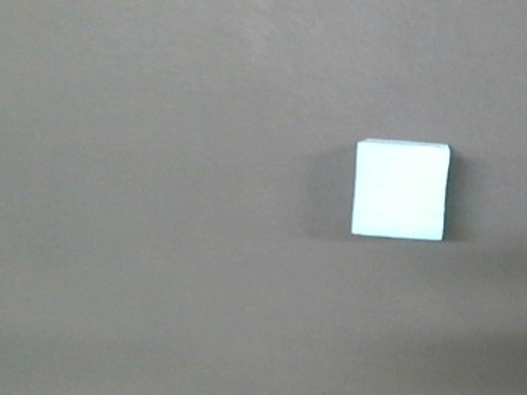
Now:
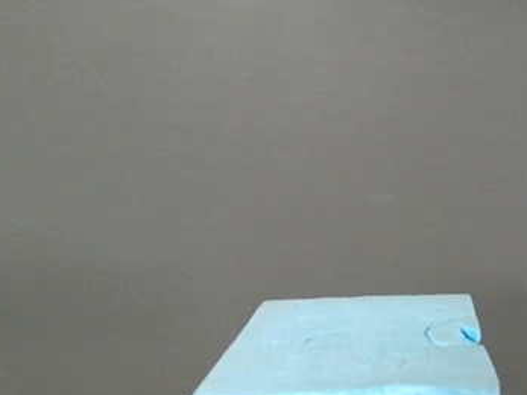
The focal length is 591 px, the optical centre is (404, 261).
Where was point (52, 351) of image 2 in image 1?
out of view
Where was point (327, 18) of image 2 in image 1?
out of view
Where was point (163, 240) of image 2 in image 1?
[442, 317]
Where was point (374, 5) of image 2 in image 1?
out of view
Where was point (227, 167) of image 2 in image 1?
[523, 221]
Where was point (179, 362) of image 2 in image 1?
out of view
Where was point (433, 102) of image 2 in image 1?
out of view
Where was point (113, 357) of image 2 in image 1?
out of view
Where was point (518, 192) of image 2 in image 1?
out of view
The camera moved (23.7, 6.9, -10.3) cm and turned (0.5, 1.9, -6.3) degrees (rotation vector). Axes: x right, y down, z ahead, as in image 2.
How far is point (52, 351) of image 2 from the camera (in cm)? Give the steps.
Match in image 1: out of view, so can't triangulate
Depth by eye ~ 58.7 cm
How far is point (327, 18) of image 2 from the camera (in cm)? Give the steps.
Match in image 1: out of view, so can't triangulate
Depth by eye ~ 50.3 cm
